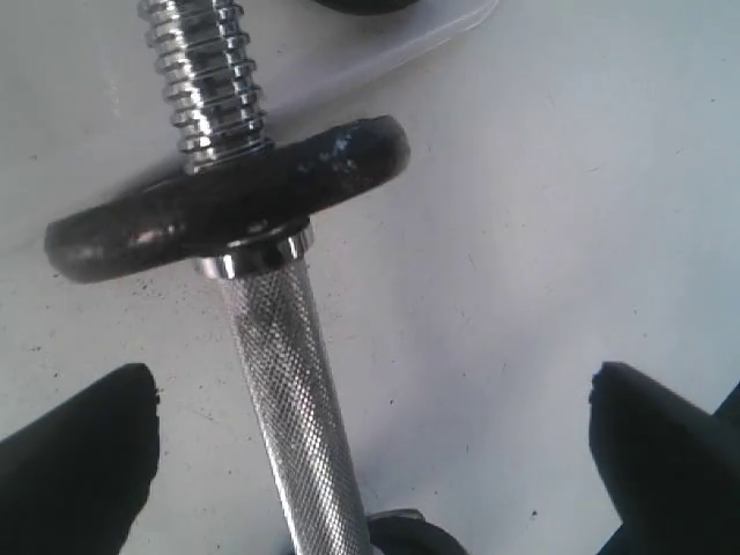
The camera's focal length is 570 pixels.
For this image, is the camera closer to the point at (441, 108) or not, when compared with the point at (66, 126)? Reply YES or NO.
NO

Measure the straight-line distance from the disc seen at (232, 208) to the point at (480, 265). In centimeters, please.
roughly 17.7 cm

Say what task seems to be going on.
The gripper may be moving in to handle a dumbbell or its parts, though the exact task isn't clear.

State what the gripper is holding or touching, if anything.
The gripper doesn't appear to be holding anything, as its dark fingers are spread apart with a gap between them.

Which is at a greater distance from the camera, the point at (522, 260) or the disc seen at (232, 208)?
the point at (522, 260)

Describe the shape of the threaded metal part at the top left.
A cylinder with spiral ridges

